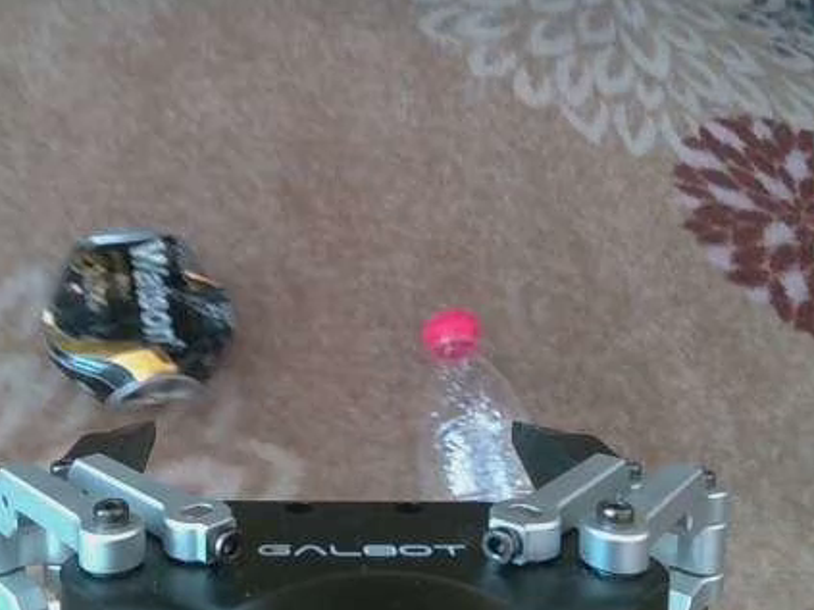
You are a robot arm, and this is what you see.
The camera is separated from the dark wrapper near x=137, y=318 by 0.407 m.
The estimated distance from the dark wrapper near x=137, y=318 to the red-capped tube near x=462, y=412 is 0.190 m.
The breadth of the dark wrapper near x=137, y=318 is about 0.098 m.
